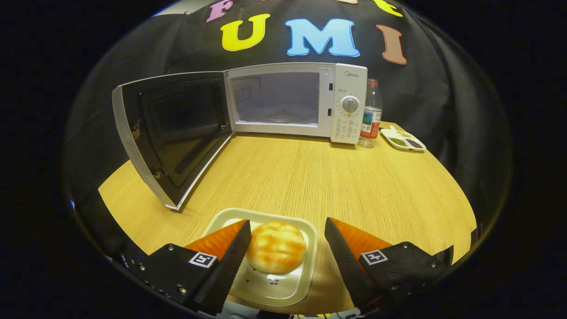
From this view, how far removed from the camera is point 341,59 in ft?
1.701

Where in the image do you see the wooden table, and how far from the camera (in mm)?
(311,180), 289 mm

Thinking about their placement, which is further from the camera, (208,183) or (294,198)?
(208,183)

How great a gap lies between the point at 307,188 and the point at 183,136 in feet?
0.871

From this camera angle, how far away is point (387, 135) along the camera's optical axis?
1.419 ft

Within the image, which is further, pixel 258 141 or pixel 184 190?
pixel 258 141

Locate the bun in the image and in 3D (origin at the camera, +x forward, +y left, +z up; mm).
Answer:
(276, 247), at (124, 7, -97)

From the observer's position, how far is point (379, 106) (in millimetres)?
327

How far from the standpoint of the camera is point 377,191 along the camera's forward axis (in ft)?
0.792

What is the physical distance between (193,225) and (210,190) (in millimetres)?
98

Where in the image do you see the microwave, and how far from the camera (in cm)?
(295,100), 38.4 cm

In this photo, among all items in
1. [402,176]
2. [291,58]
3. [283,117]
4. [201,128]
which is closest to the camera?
[402,176]

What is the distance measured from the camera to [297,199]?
24.7 centimetres

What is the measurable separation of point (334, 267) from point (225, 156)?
0.382 metres

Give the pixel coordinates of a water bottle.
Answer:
(371,114)

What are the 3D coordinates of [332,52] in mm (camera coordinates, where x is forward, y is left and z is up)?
(507, -217, 567)

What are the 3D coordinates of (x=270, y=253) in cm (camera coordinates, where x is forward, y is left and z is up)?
(12.0, 1.3, -10.4)

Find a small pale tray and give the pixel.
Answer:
[307, 277]

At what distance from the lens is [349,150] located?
0.380 m

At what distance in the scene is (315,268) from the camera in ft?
0.446

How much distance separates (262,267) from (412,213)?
253 mm

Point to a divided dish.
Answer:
[403, 140]

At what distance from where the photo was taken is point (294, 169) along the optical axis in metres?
0.320
